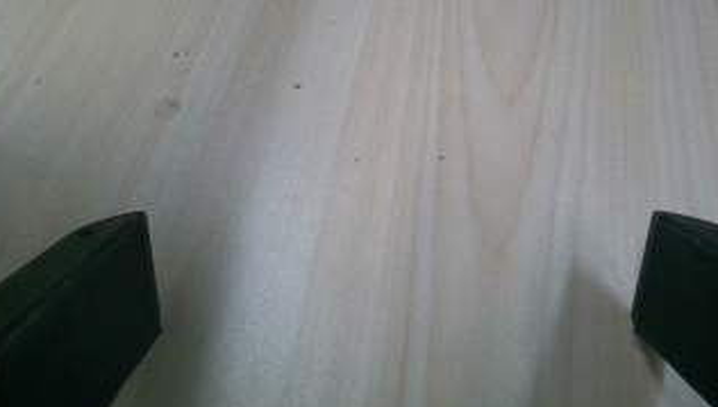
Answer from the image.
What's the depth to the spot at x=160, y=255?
About 102 mm

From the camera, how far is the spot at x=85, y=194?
About 108 mm

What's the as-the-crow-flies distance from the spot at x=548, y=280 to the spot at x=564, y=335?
About 11 mm

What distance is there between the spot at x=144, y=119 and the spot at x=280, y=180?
About 38 mm

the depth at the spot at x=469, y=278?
About 102 mm

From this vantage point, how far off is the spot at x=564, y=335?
About 98 mm

